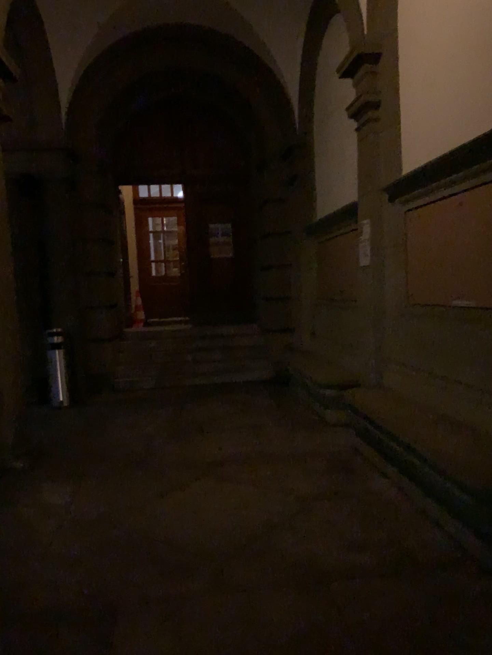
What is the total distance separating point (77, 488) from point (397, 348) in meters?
2.83

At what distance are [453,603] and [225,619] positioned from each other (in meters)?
1.01

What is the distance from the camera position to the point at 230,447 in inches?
190

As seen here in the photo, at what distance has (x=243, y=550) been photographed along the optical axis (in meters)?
3.00

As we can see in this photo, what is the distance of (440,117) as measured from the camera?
12.7ft

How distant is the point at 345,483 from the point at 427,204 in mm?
2133

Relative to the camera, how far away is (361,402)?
4227 millimetres

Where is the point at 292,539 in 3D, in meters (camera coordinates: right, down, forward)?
(0.27, 1.24, 3.10)

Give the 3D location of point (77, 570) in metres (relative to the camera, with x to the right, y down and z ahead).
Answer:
(-0.88, 1.32, 2.88)

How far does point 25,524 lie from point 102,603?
1.16m

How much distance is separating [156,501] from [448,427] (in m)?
1.98

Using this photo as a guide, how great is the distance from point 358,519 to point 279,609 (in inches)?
40.2

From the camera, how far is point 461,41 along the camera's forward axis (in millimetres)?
3525

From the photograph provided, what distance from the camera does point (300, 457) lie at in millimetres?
4465

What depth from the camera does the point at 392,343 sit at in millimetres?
4828

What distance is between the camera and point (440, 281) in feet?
13.1

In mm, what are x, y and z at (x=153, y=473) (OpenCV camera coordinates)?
(-716, 1203, 4301)

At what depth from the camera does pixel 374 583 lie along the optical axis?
262 cm
